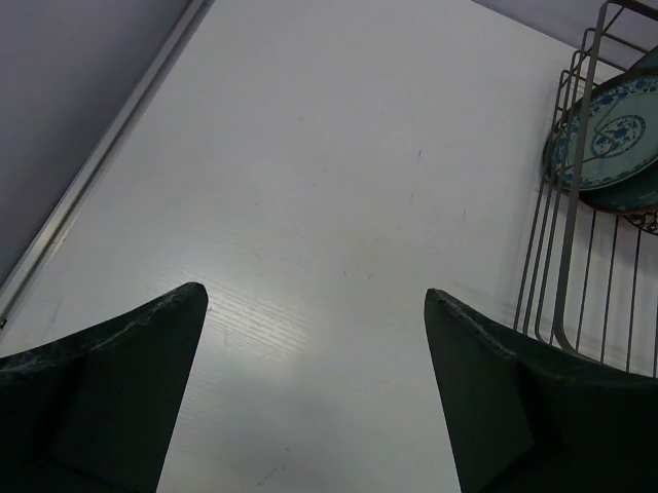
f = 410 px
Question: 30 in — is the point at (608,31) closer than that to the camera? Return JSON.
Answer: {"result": true}

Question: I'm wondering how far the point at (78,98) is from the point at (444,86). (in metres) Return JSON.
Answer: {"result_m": 0.409}

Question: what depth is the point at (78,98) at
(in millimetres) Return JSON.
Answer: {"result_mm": 403}

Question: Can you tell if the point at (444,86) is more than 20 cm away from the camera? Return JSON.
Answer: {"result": true}

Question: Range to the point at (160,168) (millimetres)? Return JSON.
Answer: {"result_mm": 411}

